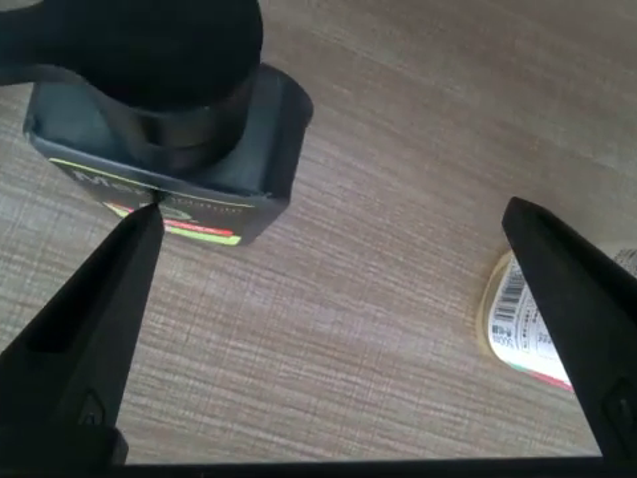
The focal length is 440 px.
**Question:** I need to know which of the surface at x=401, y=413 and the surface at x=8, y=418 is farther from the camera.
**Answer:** The surface at x=401, y=413

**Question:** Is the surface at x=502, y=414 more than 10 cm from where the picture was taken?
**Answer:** Yes

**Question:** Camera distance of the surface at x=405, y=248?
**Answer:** 21.5 cm

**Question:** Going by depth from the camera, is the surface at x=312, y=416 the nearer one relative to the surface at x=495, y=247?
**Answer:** Yes

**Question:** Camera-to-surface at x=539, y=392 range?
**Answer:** 23.2 cm

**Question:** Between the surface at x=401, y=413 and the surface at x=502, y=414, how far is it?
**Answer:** 5.8 cm

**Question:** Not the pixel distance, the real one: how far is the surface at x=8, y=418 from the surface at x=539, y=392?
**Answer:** 24.3 cm

